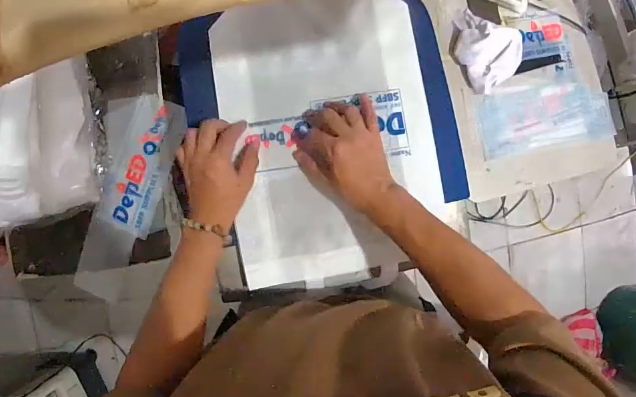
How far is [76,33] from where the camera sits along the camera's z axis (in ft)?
0.404

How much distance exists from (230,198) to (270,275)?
13.4cm

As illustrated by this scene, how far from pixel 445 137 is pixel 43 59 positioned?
1.735 ft

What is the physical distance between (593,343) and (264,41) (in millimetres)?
1582

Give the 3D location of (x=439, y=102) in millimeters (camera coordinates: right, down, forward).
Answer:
(176, -135, 564)

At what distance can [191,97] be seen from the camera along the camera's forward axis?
55.7cm

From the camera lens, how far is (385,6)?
21.27 inches

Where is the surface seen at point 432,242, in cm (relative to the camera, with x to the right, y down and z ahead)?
(13.1, 5.2, 45.9)

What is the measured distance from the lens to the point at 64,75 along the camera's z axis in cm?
56.7

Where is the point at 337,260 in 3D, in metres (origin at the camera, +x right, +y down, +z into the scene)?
(0.026, 0.086, 0.565)

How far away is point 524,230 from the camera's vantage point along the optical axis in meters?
1.331

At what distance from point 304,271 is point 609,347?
1.631 metres

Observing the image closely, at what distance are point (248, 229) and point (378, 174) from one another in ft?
0.631

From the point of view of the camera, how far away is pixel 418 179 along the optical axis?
562 millimetres

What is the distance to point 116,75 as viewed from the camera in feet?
2.168

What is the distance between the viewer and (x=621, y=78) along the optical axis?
74.2cm

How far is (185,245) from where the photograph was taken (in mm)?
463

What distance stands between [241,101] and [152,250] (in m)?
0.312
